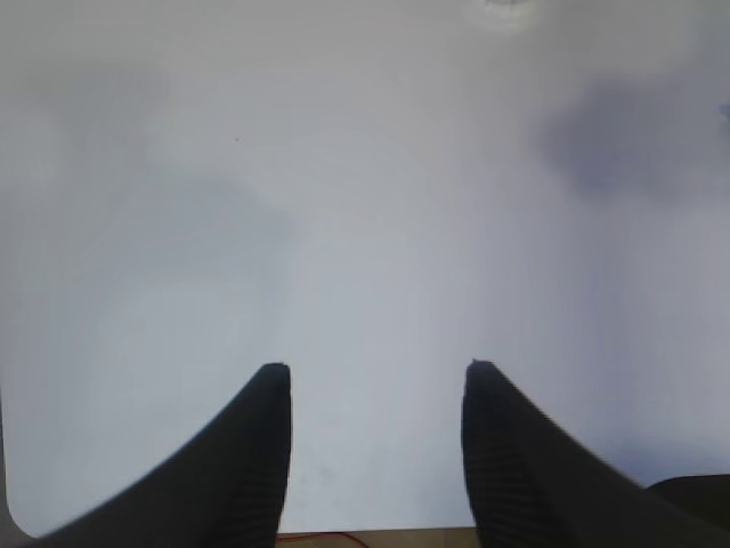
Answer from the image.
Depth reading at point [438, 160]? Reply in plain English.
35.9 centimeters or so.
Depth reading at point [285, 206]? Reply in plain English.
37.4 centimeters or so.
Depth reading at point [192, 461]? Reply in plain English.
8.0 centimeters or so.
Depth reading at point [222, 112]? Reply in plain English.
38.5 centimeters or so.
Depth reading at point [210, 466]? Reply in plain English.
7.9 centimeters or so.
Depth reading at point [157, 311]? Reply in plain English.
38.5 centimeters or so.
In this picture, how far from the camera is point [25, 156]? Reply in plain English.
Roughly 40.7 centimeters.
